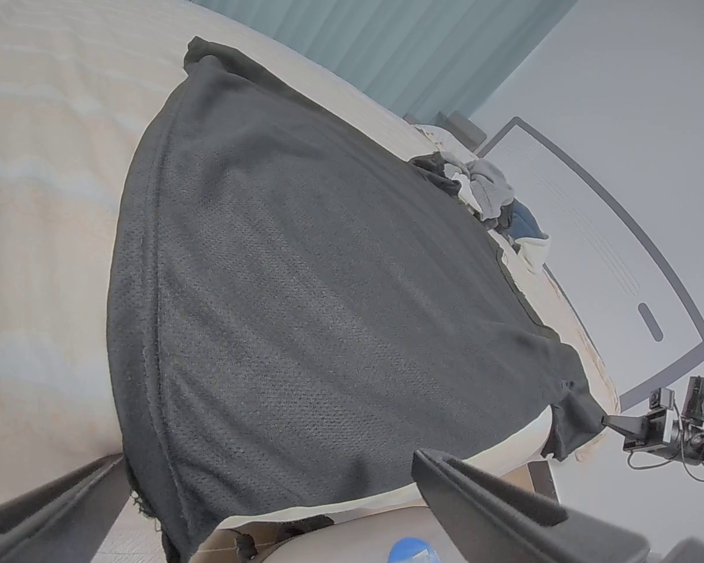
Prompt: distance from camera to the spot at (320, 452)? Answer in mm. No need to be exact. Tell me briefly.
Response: Close to 100 mm.

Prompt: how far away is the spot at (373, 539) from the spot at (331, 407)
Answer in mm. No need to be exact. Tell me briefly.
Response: Roughly 282 mm.

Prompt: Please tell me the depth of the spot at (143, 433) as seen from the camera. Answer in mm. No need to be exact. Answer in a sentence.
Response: I'd say 64 mm.

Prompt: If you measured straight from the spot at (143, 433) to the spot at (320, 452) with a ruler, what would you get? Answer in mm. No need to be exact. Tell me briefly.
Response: Just about 63 mm.

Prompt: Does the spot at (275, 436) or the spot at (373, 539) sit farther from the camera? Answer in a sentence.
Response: The more distant is the spot at (373, 539).

